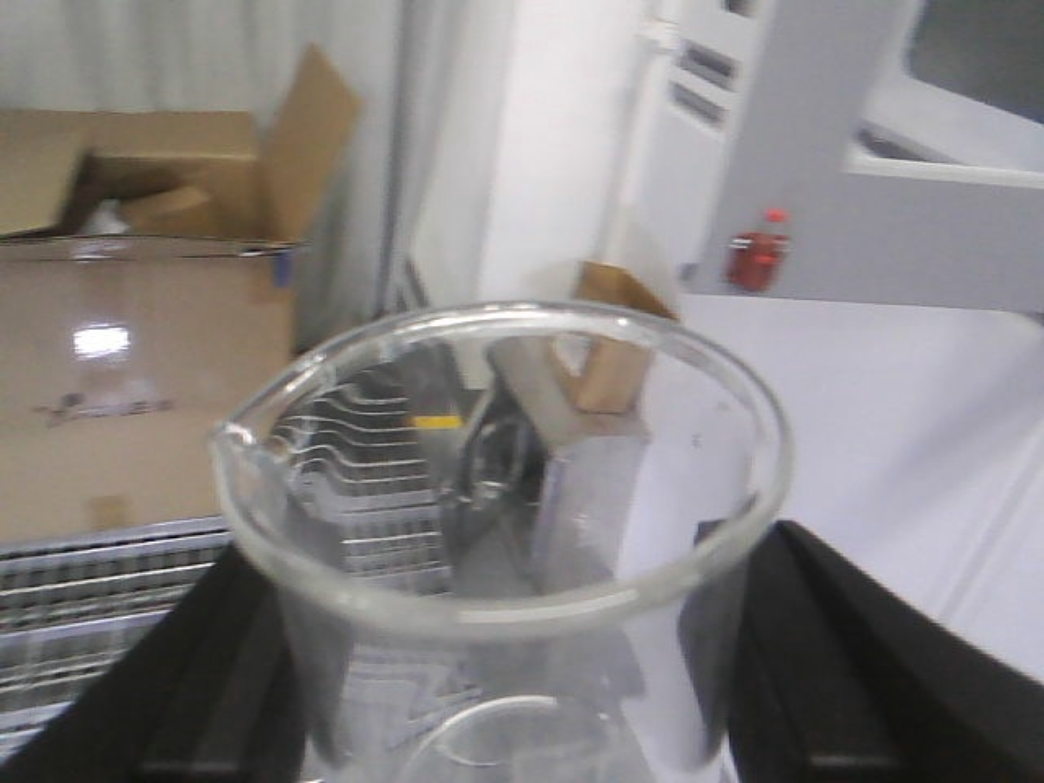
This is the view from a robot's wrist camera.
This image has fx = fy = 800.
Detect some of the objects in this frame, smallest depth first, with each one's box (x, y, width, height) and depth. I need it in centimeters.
1. large cardboard box: [0, 258, 292, 282], 110.5 cm
2. metal wire rack: [0, 517, 228, 245], 116.3 cm
3. small brown cardboard box: [0, 47, 359, 212], 143.5 cm

